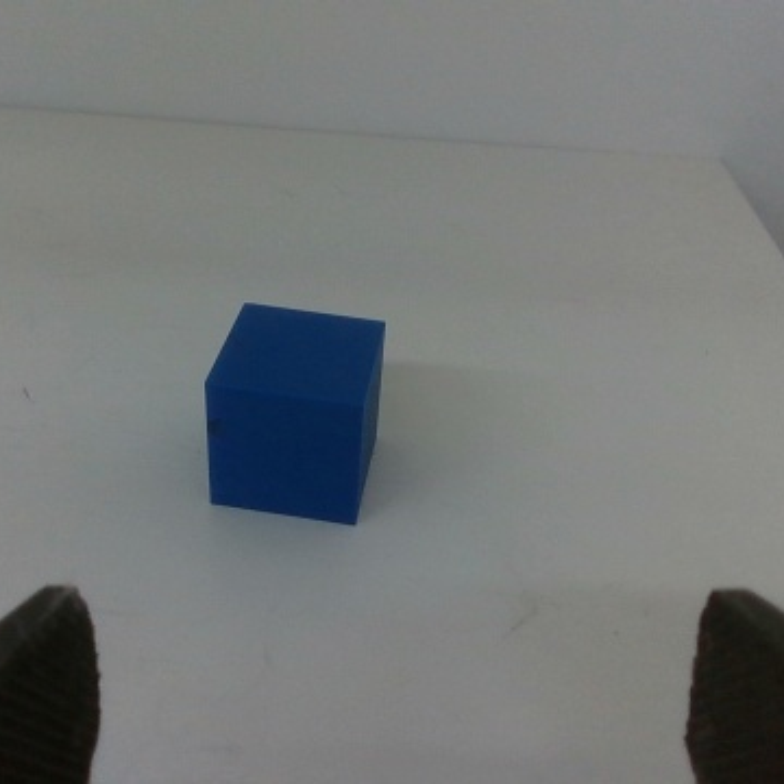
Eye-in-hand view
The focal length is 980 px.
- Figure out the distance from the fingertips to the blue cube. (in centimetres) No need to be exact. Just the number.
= 19
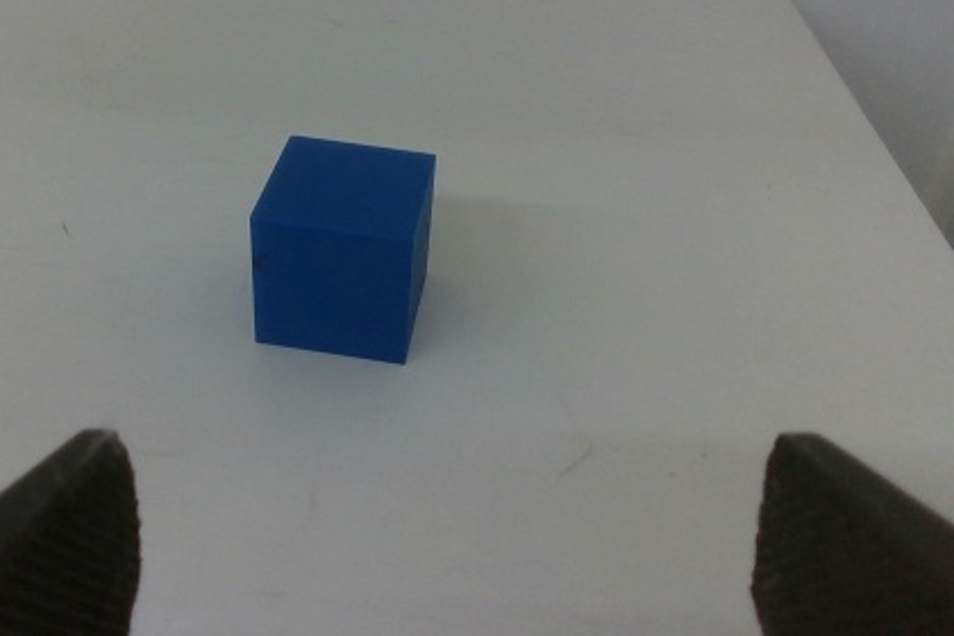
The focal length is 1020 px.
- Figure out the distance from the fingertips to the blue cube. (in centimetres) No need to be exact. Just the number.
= 19
